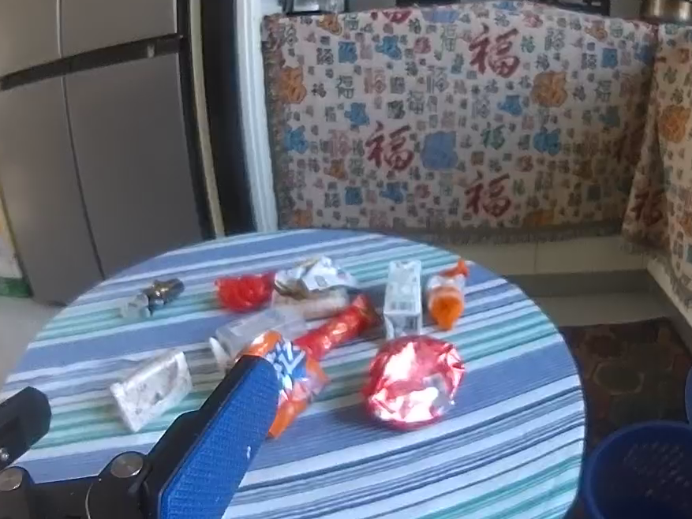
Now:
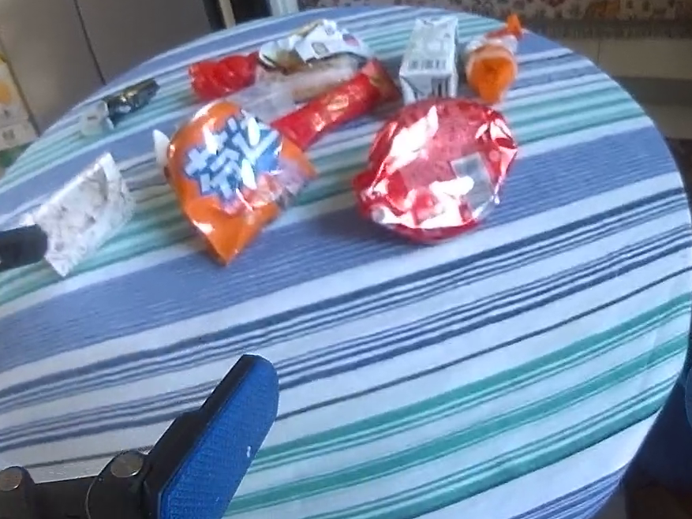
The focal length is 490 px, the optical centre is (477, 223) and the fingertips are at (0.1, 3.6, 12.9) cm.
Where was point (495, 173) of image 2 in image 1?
[450, 386]
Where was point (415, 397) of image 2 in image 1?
[404, 518]
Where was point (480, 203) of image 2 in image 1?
[442, 404]
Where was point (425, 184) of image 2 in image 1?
[407, 393]
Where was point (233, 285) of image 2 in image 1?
[280, 453]
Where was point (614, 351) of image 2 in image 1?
[527, 490]
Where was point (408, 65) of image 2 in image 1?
[389, 306]
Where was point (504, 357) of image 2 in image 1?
[459, 495]
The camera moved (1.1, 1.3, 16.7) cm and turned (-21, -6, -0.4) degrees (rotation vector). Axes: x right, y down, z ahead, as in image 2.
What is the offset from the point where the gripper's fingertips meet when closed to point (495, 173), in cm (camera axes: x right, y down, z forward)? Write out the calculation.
Match in image 1: (450, 386)
Lens distortion: too large to triangulate
Estimated depth ≈ 28.0 cm
Right of the camera = (x - centre x) · depth / focal length = (495 - 477) · 28.0 / 490 = 1.0 cm
Down from the camera = (y - centre y) · depth / focal length = (173 - 223) · 28.0 / 490 = -2.9 cm
From the fingertips = (right, down, depth) - fingertips = (1.0, -2.9, 28.0) - (0.1, 3.6, 12.9) = (0.9, -6.5, 15.1) cm
Between the fingers? no
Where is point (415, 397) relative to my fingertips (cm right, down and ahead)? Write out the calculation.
Match in image 1: (404, 518)
Lens distortion: too large to triangulate
Estimated depth ≈ 21.1 cm
Right of the camera ≈ -2.8 cm
Down from the camera ≈ 7.9 cm
From the fingertips = (right, down, depth) - fingertips = (-2.8, 7.9, 21.1) - (0.1, 3.6, 12.9) = (-2.9, 4.3, 8.2) cm
Between the fingers? no
